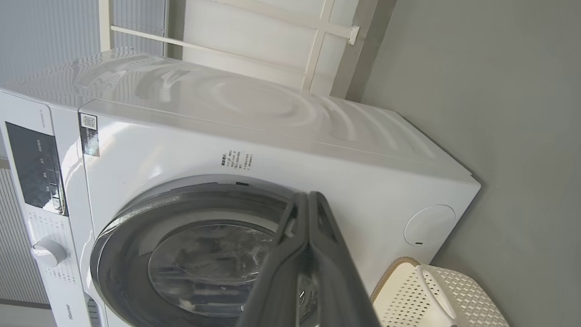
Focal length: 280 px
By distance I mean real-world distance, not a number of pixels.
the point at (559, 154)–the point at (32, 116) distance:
75.6cm
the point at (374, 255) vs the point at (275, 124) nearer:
the point at (275, 124)
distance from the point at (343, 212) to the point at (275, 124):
19.8cm
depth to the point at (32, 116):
37.6cm
